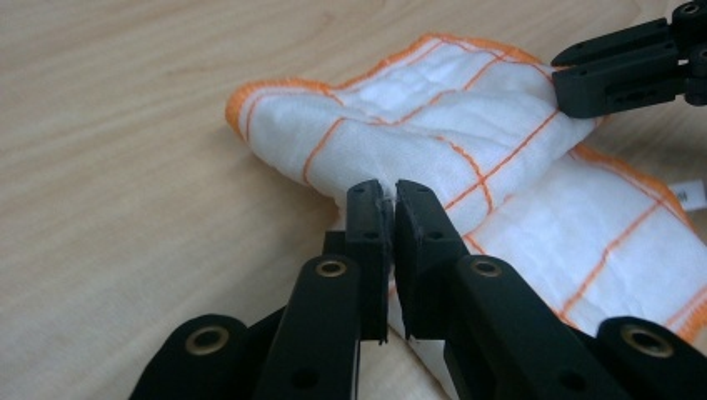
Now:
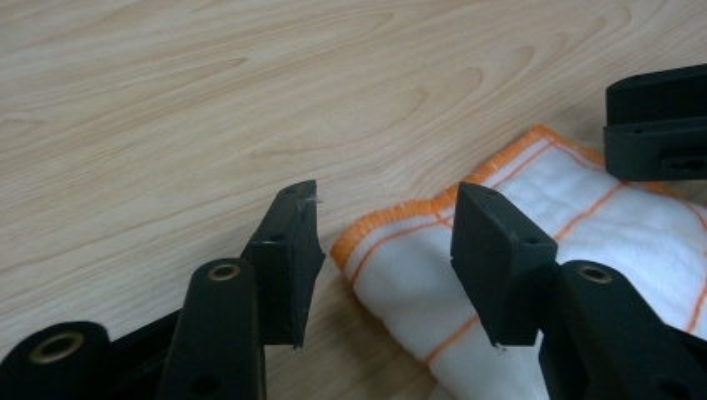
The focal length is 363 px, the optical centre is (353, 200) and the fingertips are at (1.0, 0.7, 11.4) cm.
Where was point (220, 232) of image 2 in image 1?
[141, 137]
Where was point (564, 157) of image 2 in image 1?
[453, 48]
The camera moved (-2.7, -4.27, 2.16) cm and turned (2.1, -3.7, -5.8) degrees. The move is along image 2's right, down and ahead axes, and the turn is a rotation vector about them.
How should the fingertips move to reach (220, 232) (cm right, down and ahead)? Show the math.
Match in image 1: (141, 137)
Lens distortion: small
Corrected for the turn = (141, 137) rotated by (-2.1, 3.7, 5.8) degrees = (179, 133)
Shift in y = 133 - 232 = -99 px
Pixels from centre = 133 - 200 = -67 px
Depth = (focal length · move down - pixels from centre · move ahead) / shift = (363 · (-4.27) - (-67) · 2.16) / (-99) = (-1550.01 - (-144.72)) / (-99) = -1405.29 / (-99) = 14.2 cm
Right of the camera = (x - centre x) · depth / focal length = (220 - 353) · 14.2 / 363 = -5.2 cm
Down from the camera = (y - centre y) · depth / focal length = (232 - 200) · 14.2 / 363 = 1.3 cm
Offset = (right, down, depth) - fingertips = (-5.2, 1.3, 14.2) - (1.0, 0.7, 11.4) = (-6.2, 0.6, 2.8) cm
Between the fingers? no
